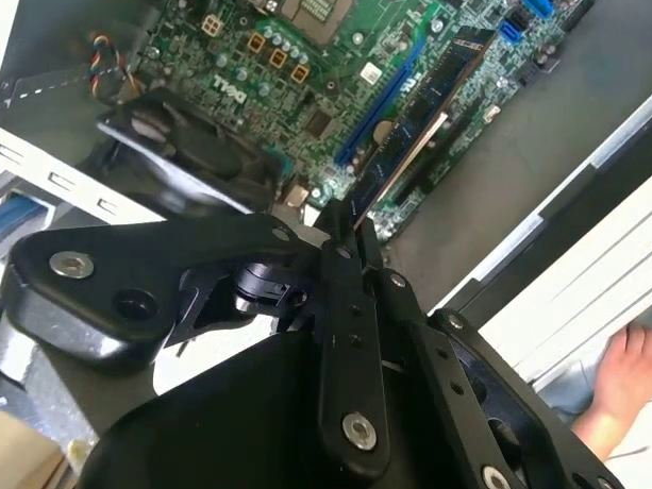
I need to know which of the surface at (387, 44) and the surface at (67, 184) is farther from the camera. surface at (387, 44)
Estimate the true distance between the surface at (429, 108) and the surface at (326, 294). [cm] 8.1
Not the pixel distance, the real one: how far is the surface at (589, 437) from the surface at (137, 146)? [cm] 79.2
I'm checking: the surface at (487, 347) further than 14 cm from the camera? no
